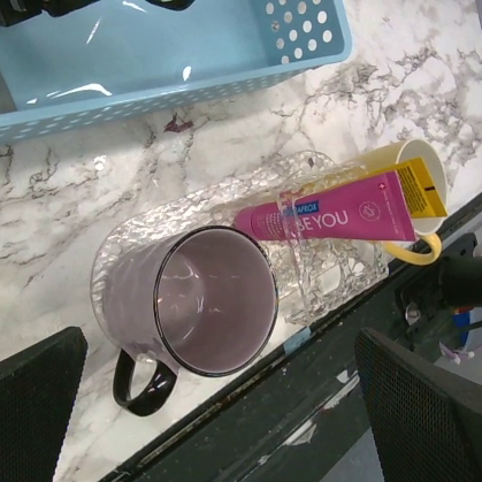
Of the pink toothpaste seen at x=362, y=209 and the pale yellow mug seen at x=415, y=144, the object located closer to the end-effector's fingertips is the pink toothpaste.
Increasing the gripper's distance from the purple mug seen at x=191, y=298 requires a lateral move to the right.
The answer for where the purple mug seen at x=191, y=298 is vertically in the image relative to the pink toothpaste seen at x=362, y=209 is down.
